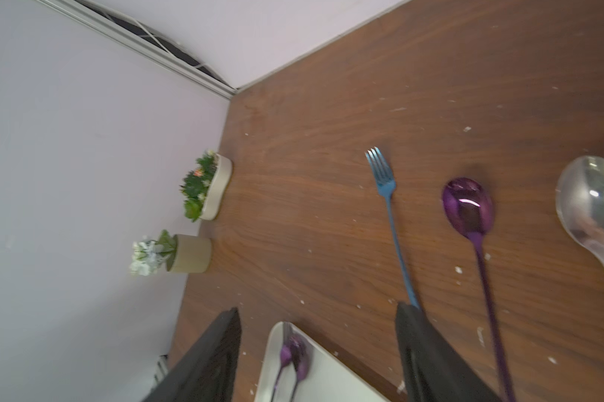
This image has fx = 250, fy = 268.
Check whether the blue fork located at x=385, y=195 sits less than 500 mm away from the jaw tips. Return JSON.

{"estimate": true}

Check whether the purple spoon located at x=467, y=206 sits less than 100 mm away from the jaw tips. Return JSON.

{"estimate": false}

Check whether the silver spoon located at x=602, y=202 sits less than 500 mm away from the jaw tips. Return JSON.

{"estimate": true}

